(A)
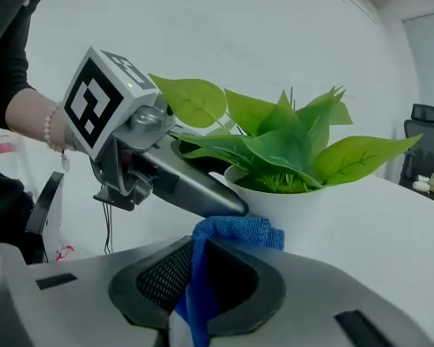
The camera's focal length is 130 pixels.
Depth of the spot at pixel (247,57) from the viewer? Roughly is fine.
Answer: 16 inches.
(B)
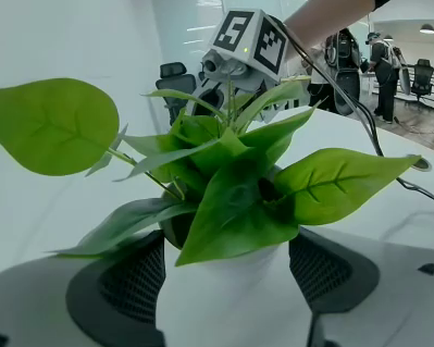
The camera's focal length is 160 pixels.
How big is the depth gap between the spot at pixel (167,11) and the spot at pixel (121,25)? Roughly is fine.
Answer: 23 inches.
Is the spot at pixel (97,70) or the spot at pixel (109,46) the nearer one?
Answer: The spot at pixel (97,70).
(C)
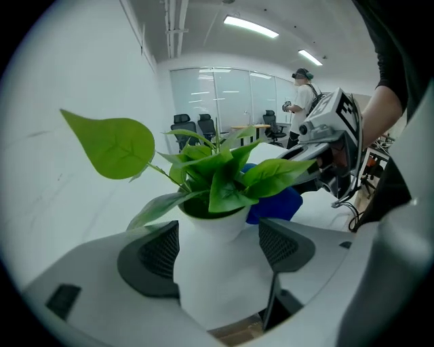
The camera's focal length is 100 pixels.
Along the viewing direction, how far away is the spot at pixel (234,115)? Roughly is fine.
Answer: 96 inches.
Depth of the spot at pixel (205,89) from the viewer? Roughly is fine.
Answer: 78 inches.
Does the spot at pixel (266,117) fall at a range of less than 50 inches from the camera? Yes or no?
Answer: No.
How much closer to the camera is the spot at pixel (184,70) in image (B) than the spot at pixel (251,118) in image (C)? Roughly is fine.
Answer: 36 inches.
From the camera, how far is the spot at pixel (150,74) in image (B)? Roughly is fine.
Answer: 76 inches.
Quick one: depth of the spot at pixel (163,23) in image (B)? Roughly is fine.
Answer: 64 inches.
